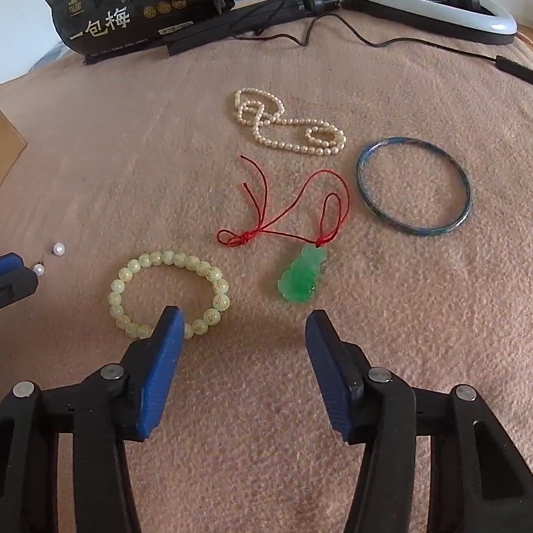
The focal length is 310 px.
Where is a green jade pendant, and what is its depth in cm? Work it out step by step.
Position in the image: (297, 283)
Edges: (290, 302), (311, 244)
Size in pixels = sqrt((311 - 290)^2 + (302 - 244)^2) = 62 px
Physical size: about 3.0 cm
Depth = focal length * physical size / size in pixels = 310 * 3.0 / 62 = 15.0 cm
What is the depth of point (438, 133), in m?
0.165
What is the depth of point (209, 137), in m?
0.208
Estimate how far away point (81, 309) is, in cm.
16.2
